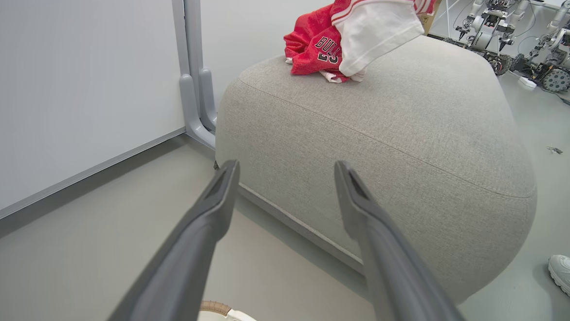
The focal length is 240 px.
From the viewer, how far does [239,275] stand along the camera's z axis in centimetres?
48.5

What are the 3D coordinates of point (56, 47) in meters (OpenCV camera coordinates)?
(-0.402, -0.200, 0.385)

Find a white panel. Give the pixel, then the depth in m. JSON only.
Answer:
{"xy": [382, 21], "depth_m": 0.330}

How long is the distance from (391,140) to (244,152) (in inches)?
10.24

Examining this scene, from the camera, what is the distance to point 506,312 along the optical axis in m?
0.50

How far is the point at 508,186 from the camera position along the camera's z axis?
0.995 ft

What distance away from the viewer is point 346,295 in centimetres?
49.1

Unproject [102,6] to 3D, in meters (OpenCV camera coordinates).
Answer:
(-0.342, -0.290, 0.414)

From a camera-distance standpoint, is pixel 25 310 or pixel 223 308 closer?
pixel 223 308

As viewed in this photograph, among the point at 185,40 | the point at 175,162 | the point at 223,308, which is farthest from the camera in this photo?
the point at 175,162

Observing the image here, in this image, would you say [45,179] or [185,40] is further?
[185,40]

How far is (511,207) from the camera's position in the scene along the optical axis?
297 mm

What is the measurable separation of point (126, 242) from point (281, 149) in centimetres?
39.5

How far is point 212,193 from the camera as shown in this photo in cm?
8.3

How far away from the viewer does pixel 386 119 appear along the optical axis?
0.36 m

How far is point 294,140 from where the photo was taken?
39.1cm

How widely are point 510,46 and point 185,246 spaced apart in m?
3.88

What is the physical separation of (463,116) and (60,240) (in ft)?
2.64

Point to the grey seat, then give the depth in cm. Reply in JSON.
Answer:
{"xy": [382, 133], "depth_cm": 34.9}
